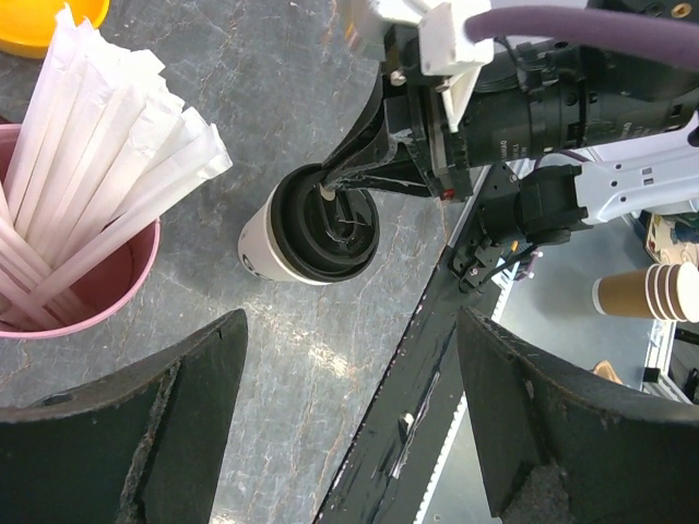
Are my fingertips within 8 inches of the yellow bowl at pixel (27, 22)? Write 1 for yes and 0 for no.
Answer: 0
